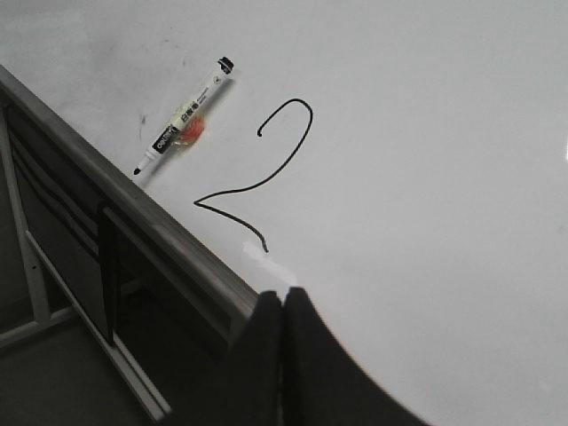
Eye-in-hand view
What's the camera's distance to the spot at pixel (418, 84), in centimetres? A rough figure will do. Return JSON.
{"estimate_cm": 33}
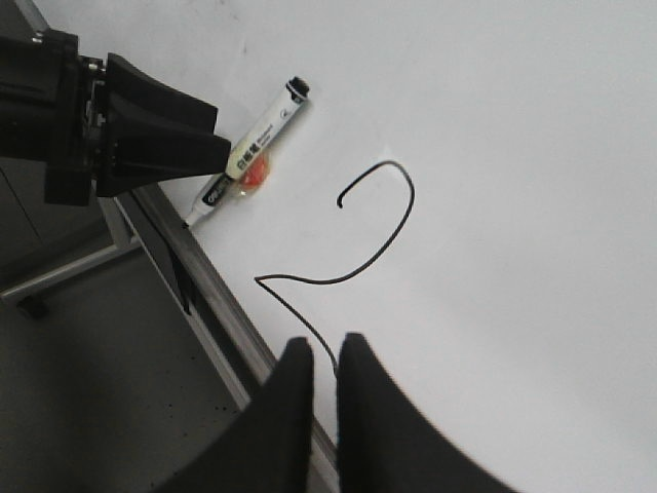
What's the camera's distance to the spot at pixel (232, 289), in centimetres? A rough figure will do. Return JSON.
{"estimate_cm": 36}
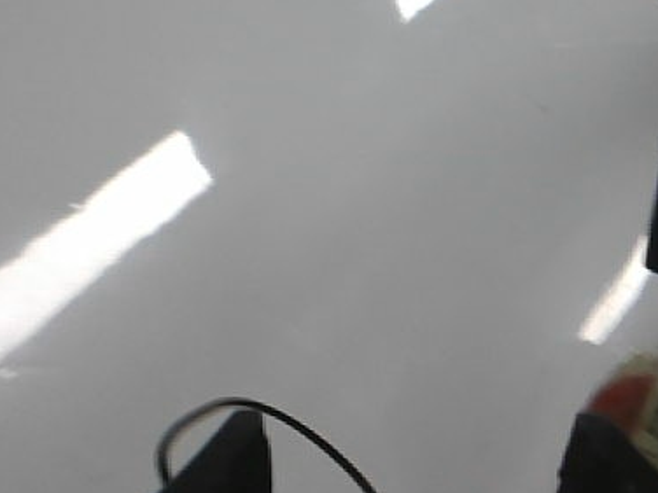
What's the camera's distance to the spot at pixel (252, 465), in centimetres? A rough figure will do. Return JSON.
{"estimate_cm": 10}
